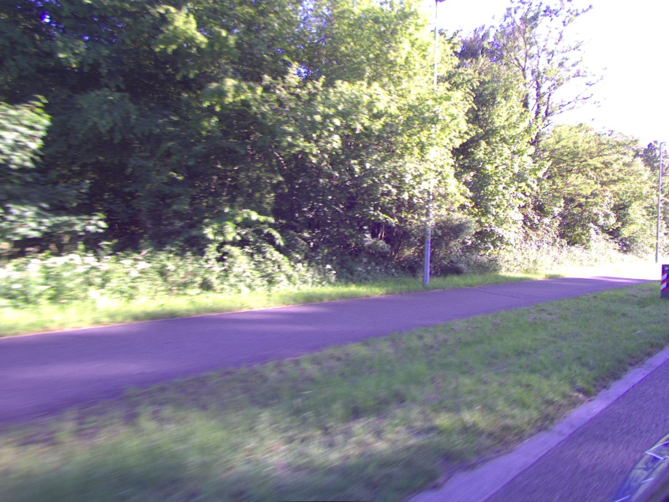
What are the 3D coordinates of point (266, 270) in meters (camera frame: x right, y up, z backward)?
(-1.68, -0.47, -10.25)

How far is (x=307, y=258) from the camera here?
12.1 m

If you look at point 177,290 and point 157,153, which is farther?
point 157,153

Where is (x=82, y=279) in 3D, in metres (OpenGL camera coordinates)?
(-4.74, -0.52, -7.68)

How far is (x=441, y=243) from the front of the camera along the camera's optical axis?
14387 millimetres

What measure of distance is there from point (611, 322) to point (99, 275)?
10.1m

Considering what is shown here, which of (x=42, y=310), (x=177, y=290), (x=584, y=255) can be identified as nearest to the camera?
(x=42, y=310)

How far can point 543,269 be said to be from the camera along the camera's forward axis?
19.7m

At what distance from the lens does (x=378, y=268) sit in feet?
44.2

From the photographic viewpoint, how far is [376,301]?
967cm

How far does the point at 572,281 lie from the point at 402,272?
295 inches

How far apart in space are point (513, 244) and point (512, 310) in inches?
443

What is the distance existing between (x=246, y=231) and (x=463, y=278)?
7.81 metres

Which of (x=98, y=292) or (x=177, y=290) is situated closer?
(x=98, y=292)

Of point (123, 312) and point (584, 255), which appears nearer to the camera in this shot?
point (123, 312)

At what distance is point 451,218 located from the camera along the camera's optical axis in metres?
14.4

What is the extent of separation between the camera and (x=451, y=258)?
16.3m

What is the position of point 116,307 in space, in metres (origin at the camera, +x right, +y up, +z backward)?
(-3.80, -0.95, -7.16)

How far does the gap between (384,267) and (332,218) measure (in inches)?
94.0

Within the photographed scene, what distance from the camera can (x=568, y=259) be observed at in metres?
22.5

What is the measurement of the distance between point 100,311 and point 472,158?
15.7m

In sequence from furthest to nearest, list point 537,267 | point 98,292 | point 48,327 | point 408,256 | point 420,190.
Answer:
point 537,267 → point 408,256 → point 420,190 → point 98,292 → point 48,327

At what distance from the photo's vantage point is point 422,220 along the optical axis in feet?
41.4
